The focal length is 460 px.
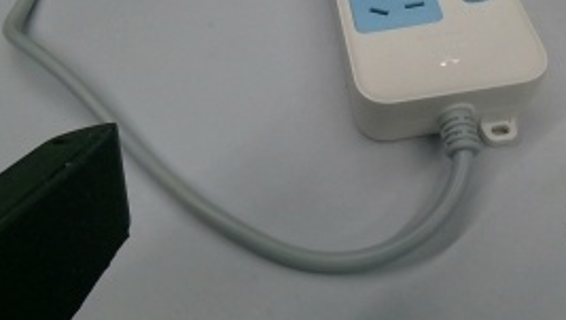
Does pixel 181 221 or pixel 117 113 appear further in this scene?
pixel 117 113

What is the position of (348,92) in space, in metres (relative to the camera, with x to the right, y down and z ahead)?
(0.026, -0.027, 0.182)

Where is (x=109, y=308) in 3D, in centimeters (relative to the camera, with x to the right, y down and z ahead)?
(-6.2, 5.3, 17.3)

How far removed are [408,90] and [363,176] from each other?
3.9 cm

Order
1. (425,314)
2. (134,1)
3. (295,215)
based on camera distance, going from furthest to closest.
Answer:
(134,1)
(295,215)
(425,314)

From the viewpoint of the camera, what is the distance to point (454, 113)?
0.161m

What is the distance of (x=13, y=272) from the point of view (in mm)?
65

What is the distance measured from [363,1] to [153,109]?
104 mm

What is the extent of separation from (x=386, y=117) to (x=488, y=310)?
0.074 meters

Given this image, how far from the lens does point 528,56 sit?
0.158 m

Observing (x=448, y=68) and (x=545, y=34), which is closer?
(x=448, y=68)

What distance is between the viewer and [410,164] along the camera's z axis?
178 mm

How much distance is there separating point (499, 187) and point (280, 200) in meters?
0.083

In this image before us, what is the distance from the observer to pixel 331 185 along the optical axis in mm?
180

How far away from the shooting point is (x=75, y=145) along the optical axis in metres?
0.083

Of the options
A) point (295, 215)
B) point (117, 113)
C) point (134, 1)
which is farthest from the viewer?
point (134, 1)

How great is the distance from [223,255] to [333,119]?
0.230 ft

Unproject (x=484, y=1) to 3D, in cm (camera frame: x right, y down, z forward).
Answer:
(7.9, -6.3, 17.2)

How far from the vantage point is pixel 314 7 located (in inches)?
8.83

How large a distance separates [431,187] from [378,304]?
4.8 cm

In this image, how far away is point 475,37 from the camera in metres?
0.165

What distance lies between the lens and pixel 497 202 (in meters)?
0.165
